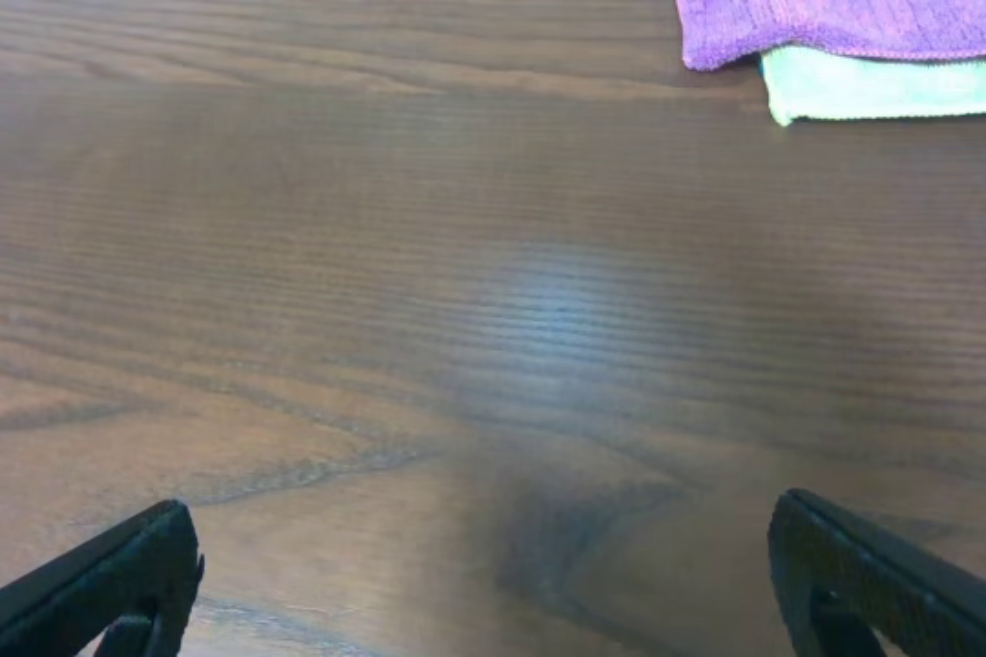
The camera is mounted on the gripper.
<question>Identify whether the purple cloth at pixel column 862, row 28 is left or right of the gripper in the image.
A: right
B: left</question>
<answer>A: right</answer>
<question>Give the sideways, vertical and forward/back distances from the fingertips to the green cloth at pixel column 826, row 84.
A: left: 155 mm, up: 61 mm, forward: 208 mm
B: right: 155 mm, down: 61 mm, forward: 208 mm
C: left: 155 mm, down: 61 mm, forward: 208 mm
D: right: 155 mm, up: 61 mm, forward: 208 mm</question>
<answer>D: right: 155 mm, up: 61 mm, forward: 208 mm</answer>
<question>To line the tool tip up with the purple cloth at pixel column 862, row 28, do you move up or down in the image?
A: down
B: up</question>
<answer>B: up</answer>
<question>How far is it, along the gripper's heading, from the fingertips to the purple cloth at pixel column 862, row 28?
A: 31 mm
B: 208 mm
C: 110 mm
D: 59 mm</question>
<answer>B: 208 mm</answer>
